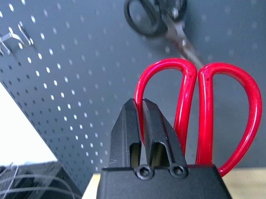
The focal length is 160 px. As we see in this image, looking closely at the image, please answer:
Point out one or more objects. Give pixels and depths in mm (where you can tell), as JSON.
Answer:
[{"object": "free hook", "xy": [15, 37]}, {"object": "board", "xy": [82, 62]}, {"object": "black scissors", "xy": [170, 20]}, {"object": "red scissors", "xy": [228, 68], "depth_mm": 101}]

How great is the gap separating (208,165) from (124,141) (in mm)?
38

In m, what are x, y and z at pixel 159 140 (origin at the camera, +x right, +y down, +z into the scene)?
(0.013, 0.020, 0.080)

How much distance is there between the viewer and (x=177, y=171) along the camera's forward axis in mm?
64

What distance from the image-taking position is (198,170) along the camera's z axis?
0.062m

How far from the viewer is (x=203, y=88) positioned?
0.325 ft

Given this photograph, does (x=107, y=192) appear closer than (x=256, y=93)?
Yes

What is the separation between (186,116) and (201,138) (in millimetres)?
17

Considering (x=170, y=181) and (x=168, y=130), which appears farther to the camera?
(x=168, y=130)

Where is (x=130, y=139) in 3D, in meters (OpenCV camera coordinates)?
(-0.001, 0.020, 0.082)

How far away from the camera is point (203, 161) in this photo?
0.093 m

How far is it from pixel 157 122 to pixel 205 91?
34mm

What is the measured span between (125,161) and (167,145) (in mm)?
21

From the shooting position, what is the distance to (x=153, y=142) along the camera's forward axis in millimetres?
81

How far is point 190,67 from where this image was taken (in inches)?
4.24

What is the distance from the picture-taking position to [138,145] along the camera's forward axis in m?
0.081

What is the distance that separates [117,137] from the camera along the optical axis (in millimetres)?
88

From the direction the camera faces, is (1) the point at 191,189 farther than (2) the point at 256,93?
No
